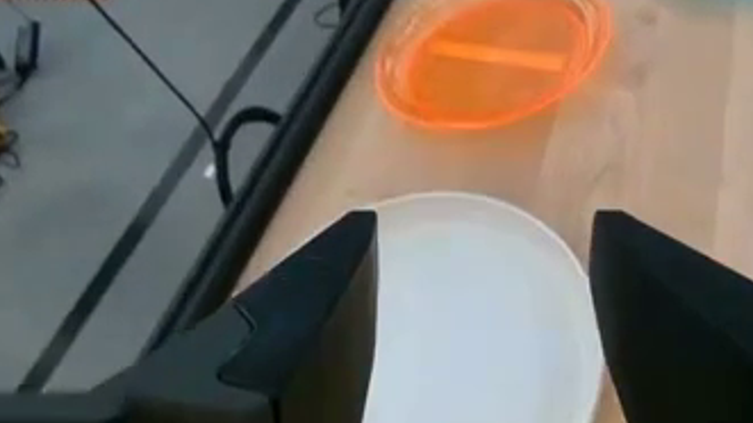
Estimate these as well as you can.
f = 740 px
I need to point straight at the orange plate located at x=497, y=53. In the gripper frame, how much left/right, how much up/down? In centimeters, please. right by 4.0 cm, down by 6.7 cm
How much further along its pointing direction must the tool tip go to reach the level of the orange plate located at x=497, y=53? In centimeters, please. approx. 38.7 cm
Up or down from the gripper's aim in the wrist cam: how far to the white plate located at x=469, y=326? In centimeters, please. down by 15.7 cm
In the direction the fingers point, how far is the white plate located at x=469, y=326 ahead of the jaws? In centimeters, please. approx. 20.6 cm
